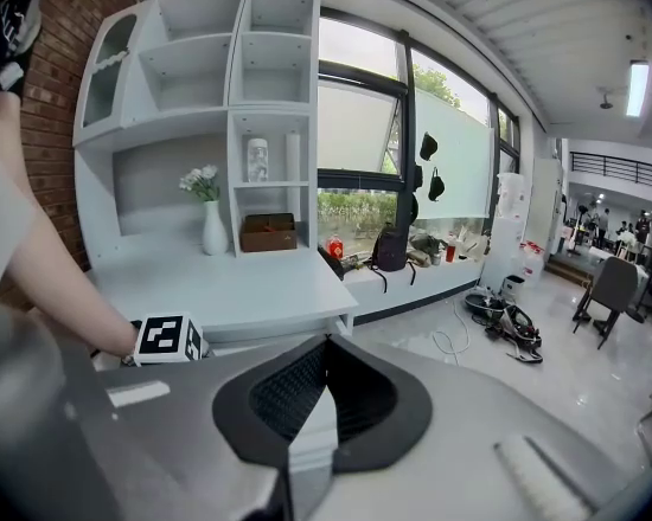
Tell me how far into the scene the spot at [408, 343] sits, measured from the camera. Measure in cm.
110.2 centimeters
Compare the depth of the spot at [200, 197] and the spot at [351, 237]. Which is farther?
the spot at [351, 237]
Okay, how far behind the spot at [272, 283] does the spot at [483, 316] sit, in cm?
70.9 centimeters
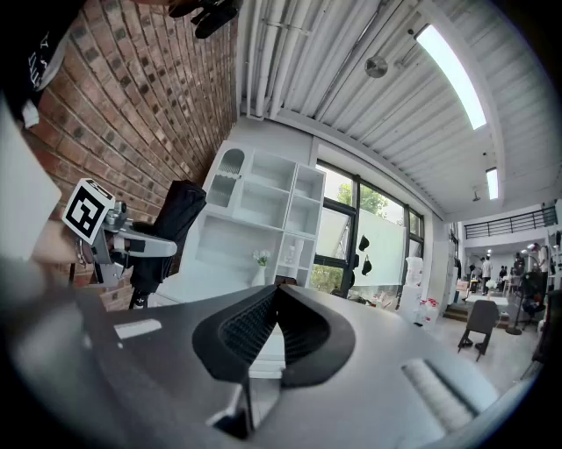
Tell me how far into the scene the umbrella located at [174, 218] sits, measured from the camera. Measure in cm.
19.3 centimeters
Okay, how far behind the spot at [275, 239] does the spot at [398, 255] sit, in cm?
80.2 centimeters
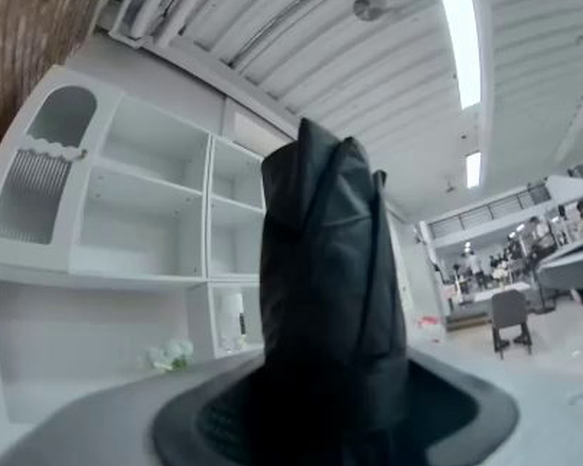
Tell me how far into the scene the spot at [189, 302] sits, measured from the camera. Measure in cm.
79.0 centimeters
